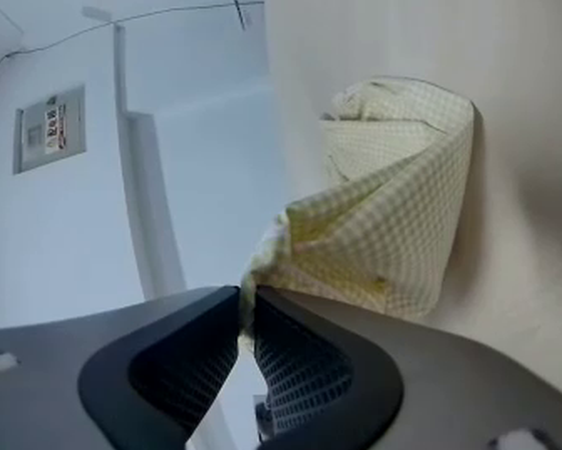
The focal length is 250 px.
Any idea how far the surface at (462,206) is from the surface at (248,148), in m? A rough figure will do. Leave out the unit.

1.18

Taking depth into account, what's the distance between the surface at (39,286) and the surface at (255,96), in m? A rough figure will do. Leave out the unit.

1.56

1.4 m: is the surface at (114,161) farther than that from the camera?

Nope.

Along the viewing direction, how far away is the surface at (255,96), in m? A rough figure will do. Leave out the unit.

1.24

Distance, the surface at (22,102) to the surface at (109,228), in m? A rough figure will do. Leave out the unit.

1.04

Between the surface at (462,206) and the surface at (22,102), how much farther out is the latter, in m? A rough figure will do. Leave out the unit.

0.77

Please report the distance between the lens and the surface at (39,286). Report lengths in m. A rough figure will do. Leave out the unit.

1.00

